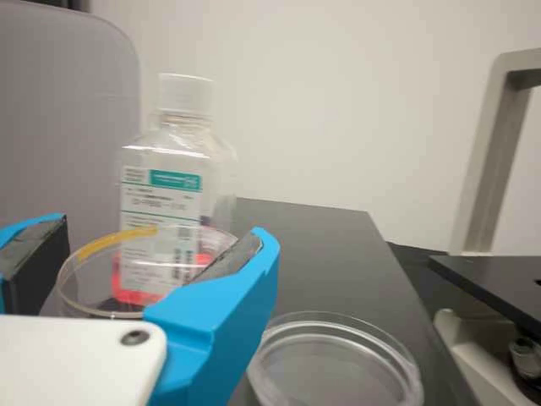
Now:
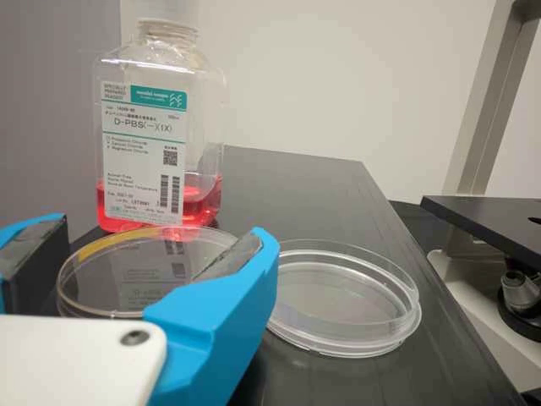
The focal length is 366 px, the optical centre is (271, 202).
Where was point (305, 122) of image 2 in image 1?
[312, 169]
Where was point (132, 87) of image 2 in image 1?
[151, 171]
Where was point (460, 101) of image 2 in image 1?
[463, 147]
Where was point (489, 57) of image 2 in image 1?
[485, 123]
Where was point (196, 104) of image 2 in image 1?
[210, 185]
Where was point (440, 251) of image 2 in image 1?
[450, 311]
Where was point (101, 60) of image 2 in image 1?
[123, 147]
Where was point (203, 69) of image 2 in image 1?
[216, 152]
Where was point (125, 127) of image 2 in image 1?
[143, 206]
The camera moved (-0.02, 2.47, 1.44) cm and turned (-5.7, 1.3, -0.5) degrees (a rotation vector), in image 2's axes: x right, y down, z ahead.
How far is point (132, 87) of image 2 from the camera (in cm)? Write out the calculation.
Same point in image 1: (151, 171)
Lens distortion: small
Corrected for the turn = (151, 171) rotated by (5.7, -1.3, 0.5) degrees = (140, 132)
Shift in y = 132 - 87 = 45 px
Pixels from centre = 132 - 202 = -70 px
Depth = (focal length · move down - pixels from centre · move ahead) / shift = (366 · 2.47 - (-70) · 1.44) / 45 = (904.02 - (-100.8)) / 45 = 1004.82 / 45 = 22.3 cm
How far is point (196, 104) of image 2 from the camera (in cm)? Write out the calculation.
Same point in image 1: (210, 185)
Lens distortion: small
Corrected for the turn = (210, 185) rotated by (5.7, -1.3, 0.5) degrees = (201, 147)
Shift in y = 147 - 104 = 43 px
Pixels from centre = 147 - 202 = -55 px
Depth = (focal length · move down - pixels from centre · move ahead) / shift = (366 · 2.47 - (-55) · 1.44) / 43 = (904.02 - (-79.2)) / 43 = 983.22 / 43 = 22.9 cm
